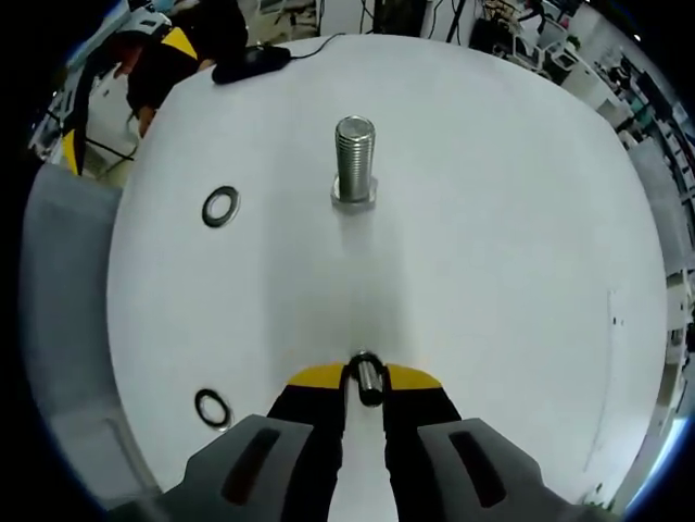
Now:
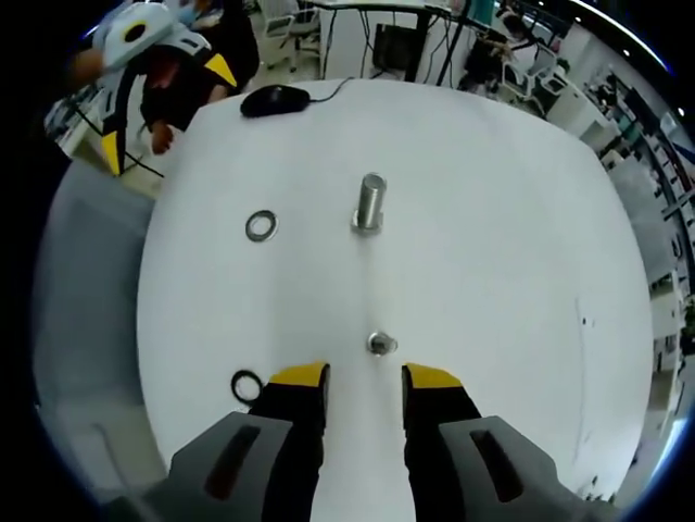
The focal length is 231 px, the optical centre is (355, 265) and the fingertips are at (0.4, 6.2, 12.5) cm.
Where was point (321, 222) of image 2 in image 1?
[295, 195]
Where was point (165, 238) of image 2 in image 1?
[133, 228]
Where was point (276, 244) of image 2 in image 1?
[240, 225]
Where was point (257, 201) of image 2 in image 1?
[224, 177]
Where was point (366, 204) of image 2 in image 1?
[348, 166]
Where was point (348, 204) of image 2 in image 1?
[330, 170]
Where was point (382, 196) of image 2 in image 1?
[371, 153]
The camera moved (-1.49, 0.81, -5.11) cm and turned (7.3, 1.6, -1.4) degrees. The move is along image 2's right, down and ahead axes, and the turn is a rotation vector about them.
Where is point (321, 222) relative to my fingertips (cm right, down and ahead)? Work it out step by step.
In image 1: (295, 195)
Lens distortion: small
Corrected for the turn = (295, 195) rotated by (-7.3, -1.6, 1.4) degrees = (291, 224)
Disparity in x = 291 - 321 = -30 px
Pixels from centre = 291 - 355 = -64 px
Depth = (focal length * move right - pixels from centre * move ahead) / disparity = (231 * (-1.49) - (-64) * (-5.11)) / (-30) = (-344.19 - 327.04) / (-30) = -671.23 / (-30) = 22.4 cm
Right of the camera = (x - centre x) * depth / focal length = (321 - 355) * 22.4 / 231 = -3.3 cm
Down from the camera = (y - centre y) * depth / focal length = (222 - 265) * 22.4 / 231 = -4.2 cm
From the fingertips = (right, down, depth) - fingertips = (-3.3, -4.2, 22.4) - (0.4, 6.2, 12.5) = (-3.7, -10.4, 9.9) cm
Would the fingertips close on that exact spot? no
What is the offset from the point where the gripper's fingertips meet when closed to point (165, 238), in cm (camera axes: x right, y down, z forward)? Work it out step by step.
In image 1: (133, 228)
Lens distortion: too large to triangulate
Estimated depth ≈ 20.4 cm
Right of the camera ≈ -22.5 cm
Down from the camera ≈ -3.1 cm
From the fingertips = (right, down, depth) - fingertips = (-22.5, -3.1, 20.4) - (0.4, 6.2, 12.5) = (-22.9, -9.3, 7.9) cm
Would the fingertips close on that exact spot? no
